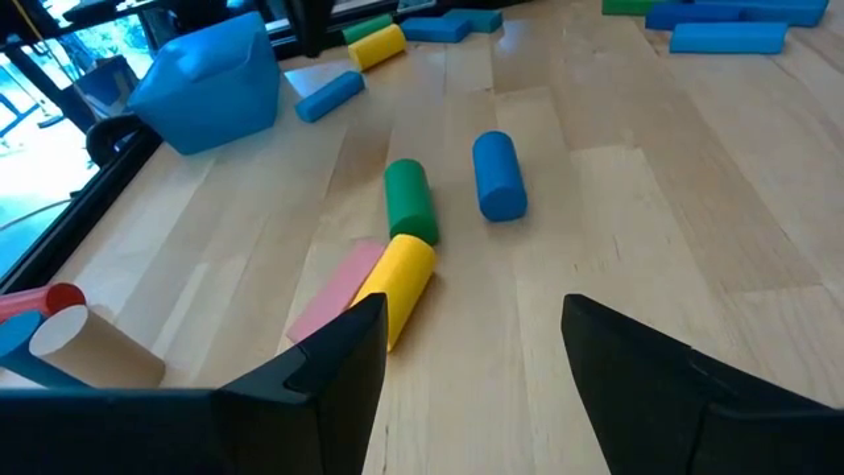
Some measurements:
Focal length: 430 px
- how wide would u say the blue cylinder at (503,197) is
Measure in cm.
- around 2.6 cm
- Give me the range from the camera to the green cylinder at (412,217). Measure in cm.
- around 25.7 cm
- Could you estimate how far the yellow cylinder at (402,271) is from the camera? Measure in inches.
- around 9.2 in
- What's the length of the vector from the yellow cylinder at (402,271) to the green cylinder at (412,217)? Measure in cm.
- around 3.9 cm
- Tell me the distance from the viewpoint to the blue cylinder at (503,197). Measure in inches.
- around 10.2 in
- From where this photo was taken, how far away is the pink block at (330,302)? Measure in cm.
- around 24.5 cm
